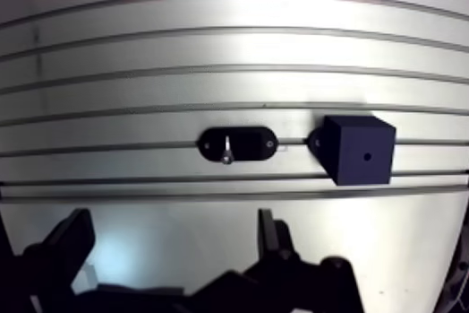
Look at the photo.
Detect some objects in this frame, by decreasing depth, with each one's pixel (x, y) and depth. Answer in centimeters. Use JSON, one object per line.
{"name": "black oval plate", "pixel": [247, 143], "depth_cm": 44.3}
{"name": "metal bolt", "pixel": [227, 156], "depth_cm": 41.5}
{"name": "dark blue box", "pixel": [354, 150], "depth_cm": 39.4}

